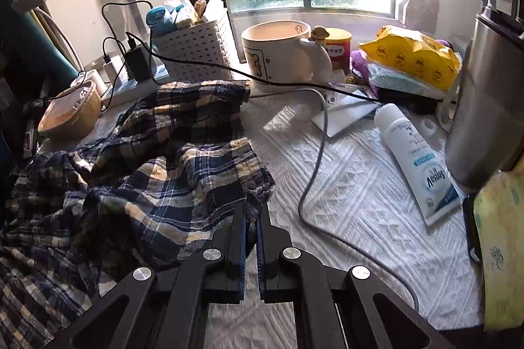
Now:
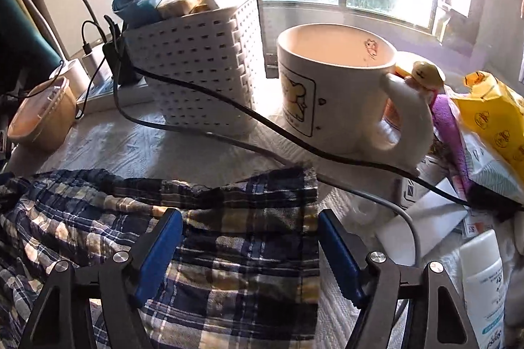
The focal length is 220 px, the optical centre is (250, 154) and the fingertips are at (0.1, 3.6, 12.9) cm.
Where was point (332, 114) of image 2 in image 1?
[275, 67]
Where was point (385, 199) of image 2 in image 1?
[315, 106]
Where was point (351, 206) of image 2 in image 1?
[295, 113]
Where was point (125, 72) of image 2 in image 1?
[142, 72]
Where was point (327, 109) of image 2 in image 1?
[272, 64]
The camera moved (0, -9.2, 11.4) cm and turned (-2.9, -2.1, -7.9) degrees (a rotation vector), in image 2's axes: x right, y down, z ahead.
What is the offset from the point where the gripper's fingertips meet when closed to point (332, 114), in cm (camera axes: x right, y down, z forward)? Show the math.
In image 1: (275, 67)
Lens distortion: too large to triangulate
Estimated depth ≈ 14.5 cm
Right of the camera ≈ 5.7 cm
Down from the camera ≈ -2.8 cm
Offset = (right, down, depth) - fingertips = (5.7, -2.8, 14.5) - (0.1, 3.6, 12.9) = (5.6, -6.4, 1.6) cm
If I closed now, would that point be between the fingertips? no
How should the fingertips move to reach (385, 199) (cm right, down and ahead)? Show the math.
In image 1: (315, 106)
Lens distortion: too large to triangulate
Estimated depth ≈ 13.7 cm
Right of the camera ≈ 9.9 cm
Down from the camera ≈ 3.3 cm
Offset = (right, down, depth) - fingertips = (9.9, 3.3, 13.7) - (0.1, 3.6, 12.9) = (9.8, -0.3, 0.8) cm
If I closed now, would that point be between the fingertips? no
